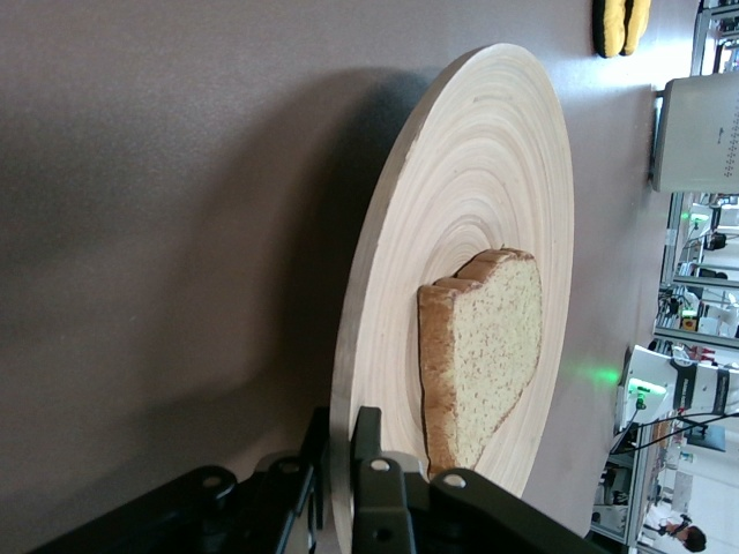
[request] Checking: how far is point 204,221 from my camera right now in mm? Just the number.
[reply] 146
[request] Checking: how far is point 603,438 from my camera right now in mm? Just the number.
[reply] 902
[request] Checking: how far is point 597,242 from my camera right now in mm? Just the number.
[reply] 644
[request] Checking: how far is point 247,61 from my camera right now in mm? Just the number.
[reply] 151
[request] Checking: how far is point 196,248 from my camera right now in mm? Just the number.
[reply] 144
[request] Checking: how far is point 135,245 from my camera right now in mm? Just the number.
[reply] 129
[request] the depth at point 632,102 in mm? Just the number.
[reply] 730
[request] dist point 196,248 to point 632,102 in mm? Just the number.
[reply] 812
